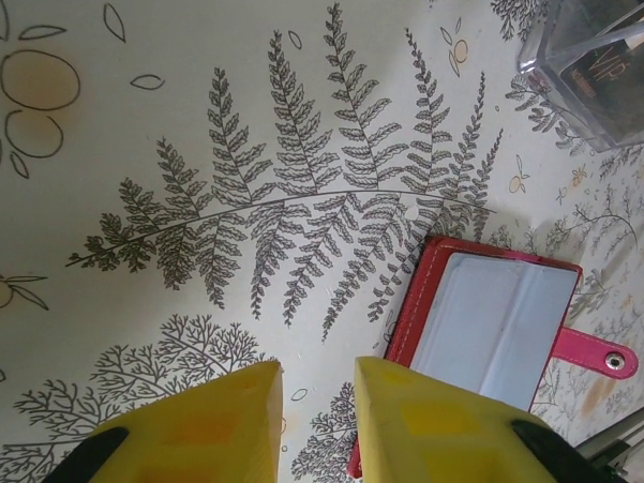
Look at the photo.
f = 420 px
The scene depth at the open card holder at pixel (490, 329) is 19.2 cm.
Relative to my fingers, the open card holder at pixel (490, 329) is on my right.
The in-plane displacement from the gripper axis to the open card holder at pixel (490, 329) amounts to 8.1 cm right and 5.5 cm down.
